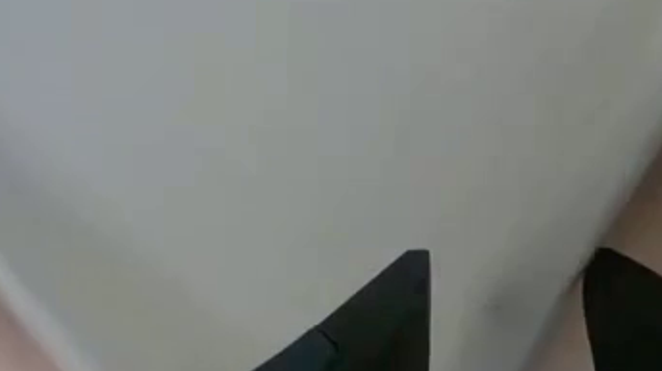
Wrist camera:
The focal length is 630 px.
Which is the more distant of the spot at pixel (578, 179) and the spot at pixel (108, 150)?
spot at pixel (108, 150)
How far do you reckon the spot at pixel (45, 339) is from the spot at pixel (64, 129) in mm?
73
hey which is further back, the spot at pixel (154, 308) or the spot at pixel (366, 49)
spot at pixel (154, 308)
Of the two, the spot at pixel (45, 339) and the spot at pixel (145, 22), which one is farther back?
spot at pixel (45, 339)
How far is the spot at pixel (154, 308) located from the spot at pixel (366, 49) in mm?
104
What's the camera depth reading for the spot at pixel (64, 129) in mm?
209
